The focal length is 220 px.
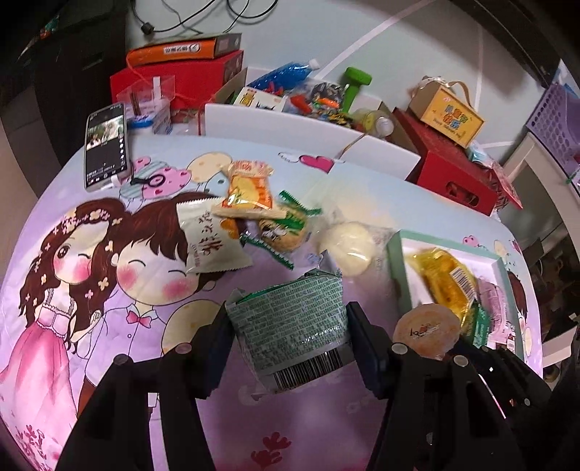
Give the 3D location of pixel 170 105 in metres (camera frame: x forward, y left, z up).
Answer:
(0.379, 0.270, 0.330)

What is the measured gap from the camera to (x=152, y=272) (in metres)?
0.183

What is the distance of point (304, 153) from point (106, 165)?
11.96 inches

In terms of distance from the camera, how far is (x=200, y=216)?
0.701 ft

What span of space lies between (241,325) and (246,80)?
0.661m

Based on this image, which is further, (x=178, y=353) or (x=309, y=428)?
(x=309, y=428)

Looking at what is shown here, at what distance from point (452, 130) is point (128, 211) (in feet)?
2.521

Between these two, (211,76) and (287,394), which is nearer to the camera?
(287,394)

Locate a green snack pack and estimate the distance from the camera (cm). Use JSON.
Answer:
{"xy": [290, 322], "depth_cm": 9.8}

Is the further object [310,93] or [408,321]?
[310,93]

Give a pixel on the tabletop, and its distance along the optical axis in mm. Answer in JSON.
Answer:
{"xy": [109, 326], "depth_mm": 148}

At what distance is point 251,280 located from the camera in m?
0.206

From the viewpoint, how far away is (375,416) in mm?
157

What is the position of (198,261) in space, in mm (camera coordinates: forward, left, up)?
(189, 82, -10)

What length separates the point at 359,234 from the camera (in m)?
0.212

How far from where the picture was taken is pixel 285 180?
0.282 metres

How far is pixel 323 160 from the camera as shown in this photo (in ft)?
1.065

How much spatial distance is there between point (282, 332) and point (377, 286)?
169 mm

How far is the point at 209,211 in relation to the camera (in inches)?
8.63
